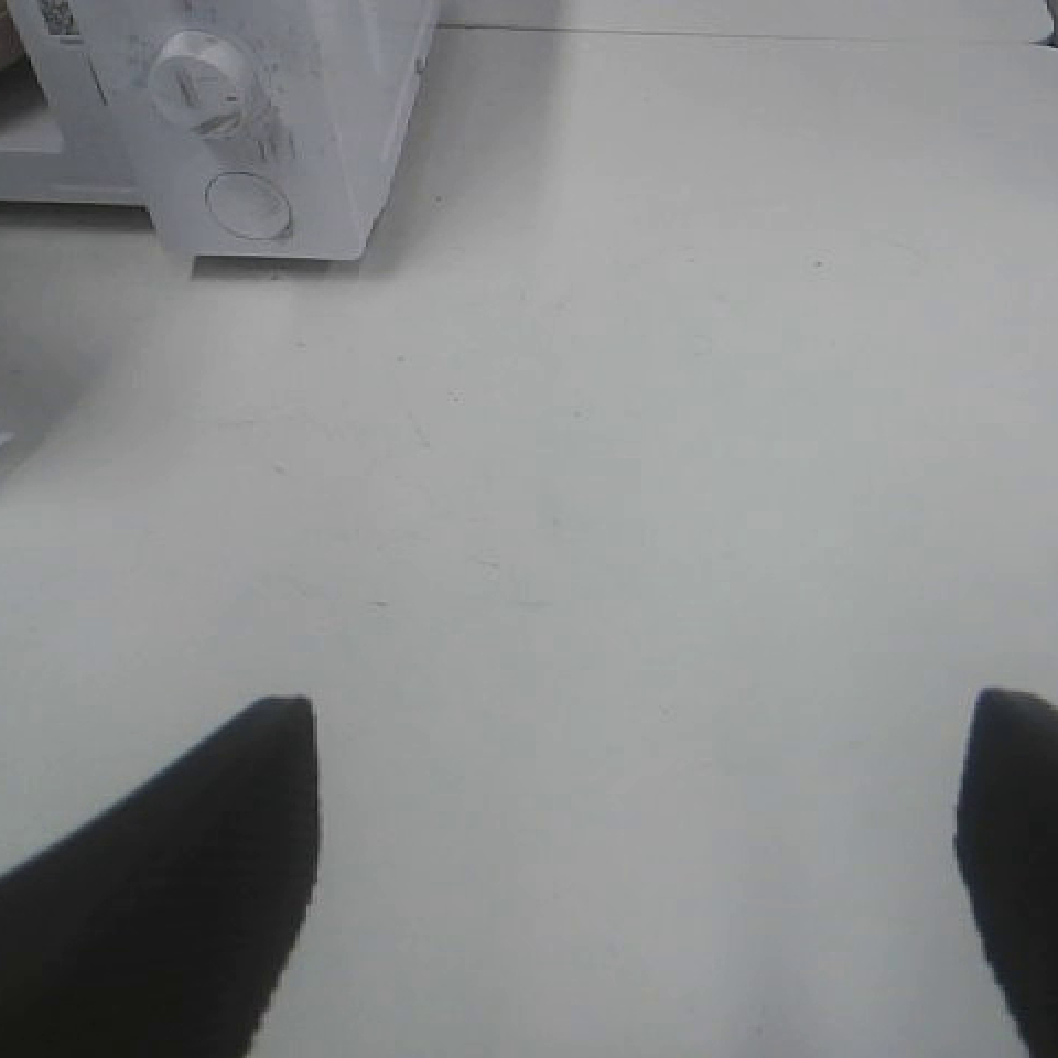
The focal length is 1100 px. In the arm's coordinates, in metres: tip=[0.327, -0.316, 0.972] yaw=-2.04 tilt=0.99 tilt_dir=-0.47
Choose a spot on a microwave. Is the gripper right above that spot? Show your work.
Microwave: pixel (245, 89)
Where the gripper would land: below the picture
Offset right in the picture ≈ -0.148 m
Offset up in the picture ≈ 0.336 m
Picture right, in the arm's axes = (cos(yaw), sin(yaw)) = (cos(-2.04), sin(-2.04)) = (-0.452, -0.892)
Picture up, in the arm's axes = (-sin(yaw), cos(yaw)) = (0.892, -0.452)
Move = offset right × picture right + offset up × picture up = -0.148 × (-0.452, -0.892) + 0.336 × (0.892, -0.452) = (0.367, -0.020) m
Target = tip + move = (0.327, -0.316) + (0.367, -0.020) = (0.694, -0.336) m
Length of the move = √(0.367² + (-0.020)²) = 0.368 m
Lined up (within 0.02 m)? 0.368 ≥ 0.02, so no
